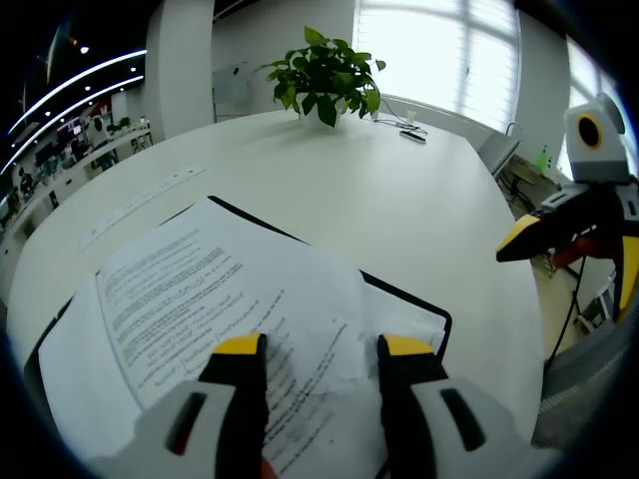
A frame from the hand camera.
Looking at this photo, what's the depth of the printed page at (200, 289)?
The printed page at (200, 289) sits about 5.6 inches away.
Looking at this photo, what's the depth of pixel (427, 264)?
Pixel (427, 264) sits about 7.5 inches away.
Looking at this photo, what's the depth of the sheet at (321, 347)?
The sheet at (321, 347) sits about 4.6 inches away.
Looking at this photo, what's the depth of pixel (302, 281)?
Pixel (302, 281) sits about 6.1 inches away.
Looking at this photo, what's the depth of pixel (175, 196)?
Pixel (175, 196) sits about 10.6 inches away.
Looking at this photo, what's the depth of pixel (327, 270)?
Pixel (327, 270) sits about 6.5 inches away.
